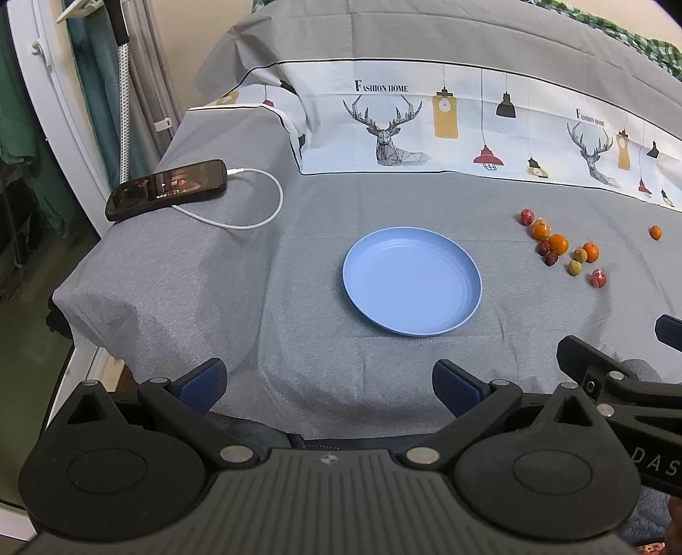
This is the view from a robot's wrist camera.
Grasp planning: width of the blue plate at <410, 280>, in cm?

19.8cm

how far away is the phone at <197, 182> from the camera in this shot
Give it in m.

0.351m

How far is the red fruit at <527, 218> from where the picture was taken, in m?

0.507m

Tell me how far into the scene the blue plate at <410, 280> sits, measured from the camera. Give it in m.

0.446m

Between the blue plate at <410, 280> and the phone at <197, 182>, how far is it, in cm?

31.7cm

